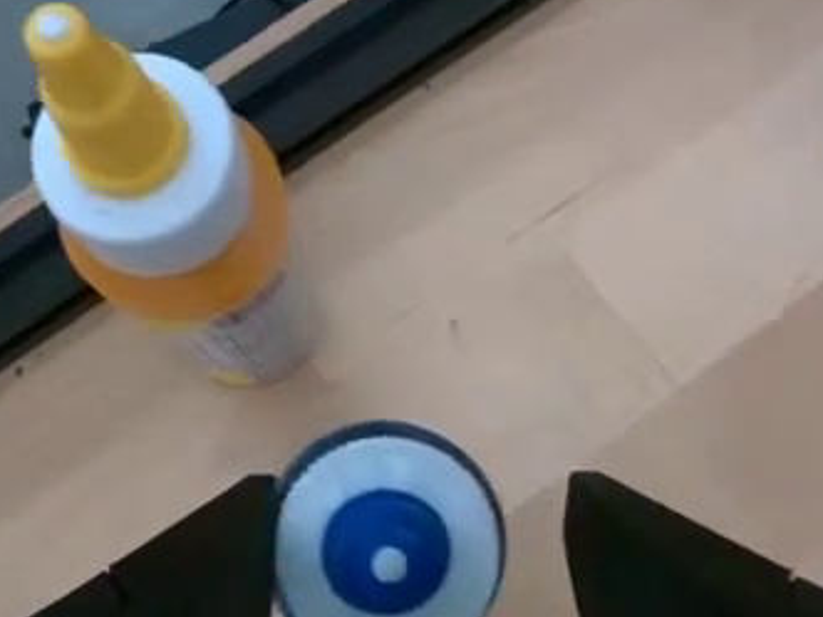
Input: Is the target, the orange bottle at 164,192, left or right of where the fingers are?
Output: left
Input: What's the horizontal offset of the blue-capped bottle at 387,546 from the tool tip in this view? Answer in m. Number only. Positive means right.
Output: -0.006
Input: How far is the orange bottle at 164,192 from me, looking through this camera? Answer in m. Number only.
Output: 0.100
